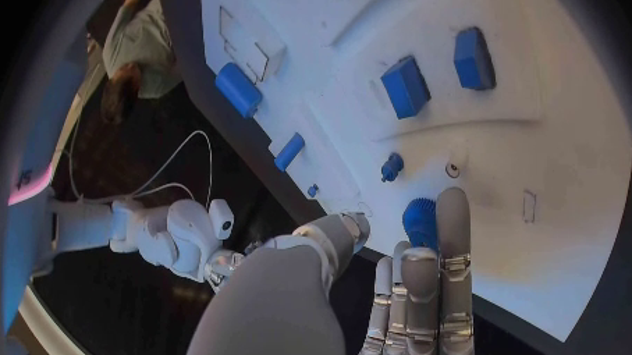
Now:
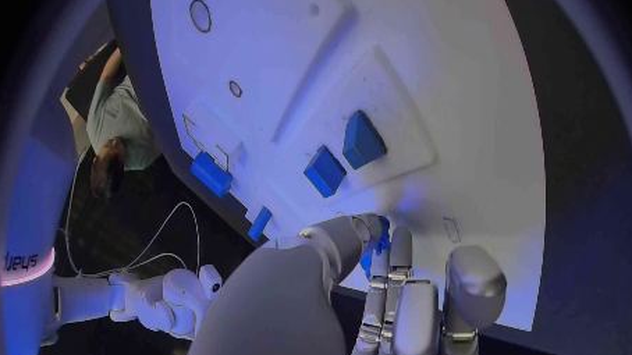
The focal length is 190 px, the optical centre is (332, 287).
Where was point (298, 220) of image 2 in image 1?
[336, 157]
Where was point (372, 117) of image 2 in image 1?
[488, 41]
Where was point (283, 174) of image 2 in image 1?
[333, 93]
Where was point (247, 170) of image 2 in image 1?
[283, 86]
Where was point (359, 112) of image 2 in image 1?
[476, 29]
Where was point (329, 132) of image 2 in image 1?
[422, 43]
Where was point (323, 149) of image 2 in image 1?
[409, 60]
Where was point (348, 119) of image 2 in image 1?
[458, 32]
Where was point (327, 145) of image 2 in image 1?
[416, 56]
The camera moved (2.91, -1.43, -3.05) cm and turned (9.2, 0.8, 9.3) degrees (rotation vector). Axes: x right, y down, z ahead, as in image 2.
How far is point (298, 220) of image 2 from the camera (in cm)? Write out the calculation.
Same point in image 1: (336, 157)
Lens distortion: too large to triangulate
Estimated depth: about 24.1 cm
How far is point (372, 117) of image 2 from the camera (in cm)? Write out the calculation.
Same point in image 1: (488, 41)
Lens distortion: too large to triangulate
Estimated depth: about 7.8 cm
